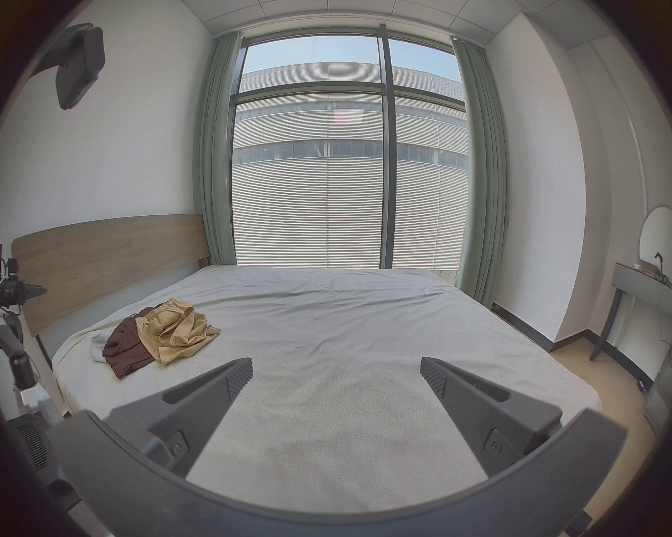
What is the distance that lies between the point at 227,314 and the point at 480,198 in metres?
1.96

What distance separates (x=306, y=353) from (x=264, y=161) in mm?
1612

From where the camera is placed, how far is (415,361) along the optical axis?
460 mm

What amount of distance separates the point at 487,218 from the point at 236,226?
2.27 meters

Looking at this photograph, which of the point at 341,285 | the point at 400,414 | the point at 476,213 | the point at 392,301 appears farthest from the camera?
the point at 476,213

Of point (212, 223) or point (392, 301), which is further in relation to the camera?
point (212, 223)

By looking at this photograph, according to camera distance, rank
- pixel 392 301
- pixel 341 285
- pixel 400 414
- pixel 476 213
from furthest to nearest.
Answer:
pixel 476 213, pixel 341 285, pixel 392 301, pixel 400 414

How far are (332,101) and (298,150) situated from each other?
22.76 inches

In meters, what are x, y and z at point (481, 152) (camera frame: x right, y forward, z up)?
(1.265, 1.128, 1.003)

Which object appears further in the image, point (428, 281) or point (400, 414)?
point (428, 281)

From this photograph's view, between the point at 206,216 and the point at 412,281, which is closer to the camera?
the point at 412,281

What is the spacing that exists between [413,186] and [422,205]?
178 millimetres

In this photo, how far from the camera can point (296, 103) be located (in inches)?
50.37

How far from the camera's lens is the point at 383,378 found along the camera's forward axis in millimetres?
414

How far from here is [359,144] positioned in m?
1.39

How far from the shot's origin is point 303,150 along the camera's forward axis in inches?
55.16

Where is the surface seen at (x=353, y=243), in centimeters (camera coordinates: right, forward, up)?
(16.3, 160.6, 22.8)

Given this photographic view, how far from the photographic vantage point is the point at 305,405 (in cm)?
34.4

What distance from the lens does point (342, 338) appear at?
0.59 meters

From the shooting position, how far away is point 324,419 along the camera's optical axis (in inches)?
12.15

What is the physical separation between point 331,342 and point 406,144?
1.60m

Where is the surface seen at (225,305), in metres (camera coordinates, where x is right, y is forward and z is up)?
(-0.521, 0.775, -0.175)

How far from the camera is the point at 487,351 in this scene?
453 mm
